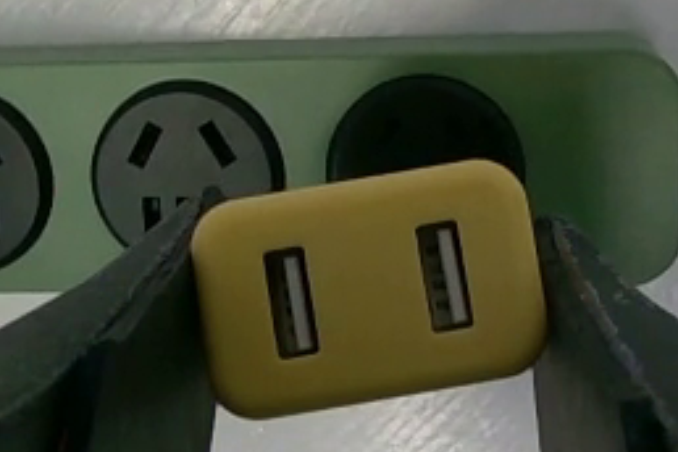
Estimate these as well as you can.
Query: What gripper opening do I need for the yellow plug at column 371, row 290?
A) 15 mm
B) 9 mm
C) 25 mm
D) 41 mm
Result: C
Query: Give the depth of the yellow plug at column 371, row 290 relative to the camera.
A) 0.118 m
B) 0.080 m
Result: A
